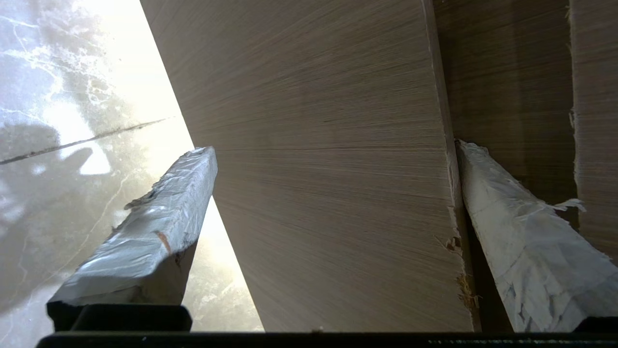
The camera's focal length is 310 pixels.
From where the picture was taken, the spot at 284,273 is about 24 centimeters away.
Relative to the camera, the spot at 414,72 sits at a depth of 10 centimeters.
Between the spot at 231,22 and the spot at 35,224, the greater distance from the camera belongs to the spot at 35,224.
The depth at the spot at 133,162 is 48 centimeters.
Of the two, the spot at 354,283 and the spot at 34,50, the farther is the spot at 34,50.
The distance separating the spot at 133,162 and the spot at 414,72 is roughly 49 centimeters.
